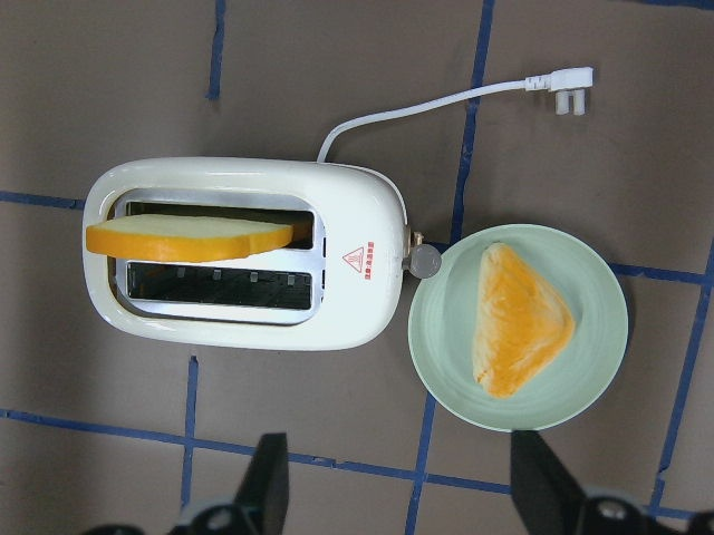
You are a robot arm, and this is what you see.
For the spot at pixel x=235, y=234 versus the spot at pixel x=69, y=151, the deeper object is the spot at pixel x=69, y=151.
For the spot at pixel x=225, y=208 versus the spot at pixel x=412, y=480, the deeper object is the spot at pixel x=412, y=480.
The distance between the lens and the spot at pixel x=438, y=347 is 50.0cm.
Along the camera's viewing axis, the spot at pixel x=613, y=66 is 45.4cm out.
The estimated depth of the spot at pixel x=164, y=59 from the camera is 48.6cm.
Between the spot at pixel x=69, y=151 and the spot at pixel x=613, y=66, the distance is 51.3cm.
